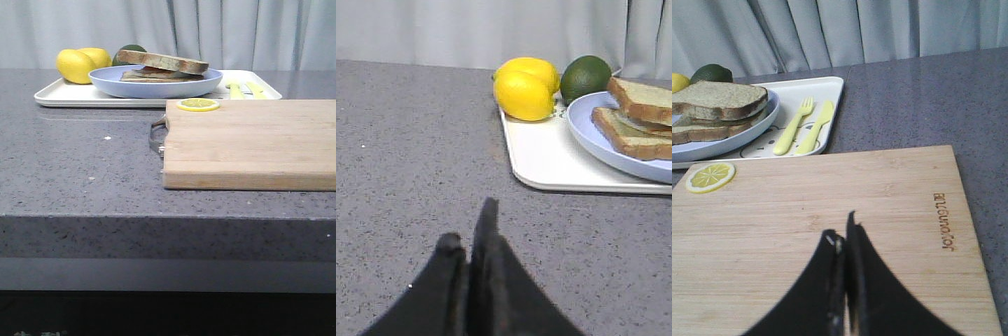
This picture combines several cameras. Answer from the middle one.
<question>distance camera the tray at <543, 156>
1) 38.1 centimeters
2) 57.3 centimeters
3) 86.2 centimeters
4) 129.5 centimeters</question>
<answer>2) 57.3 centimeters</answer>
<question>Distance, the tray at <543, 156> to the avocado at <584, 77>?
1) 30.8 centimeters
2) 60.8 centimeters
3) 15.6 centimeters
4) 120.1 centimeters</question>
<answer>3) 15.6 centimeters</answer>
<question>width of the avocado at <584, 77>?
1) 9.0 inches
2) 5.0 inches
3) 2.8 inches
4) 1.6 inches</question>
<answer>3) 2.8 inches</answer>
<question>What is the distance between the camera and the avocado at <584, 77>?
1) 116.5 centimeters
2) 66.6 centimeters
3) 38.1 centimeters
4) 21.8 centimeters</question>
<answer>2) 66.6 centimeters</answer>
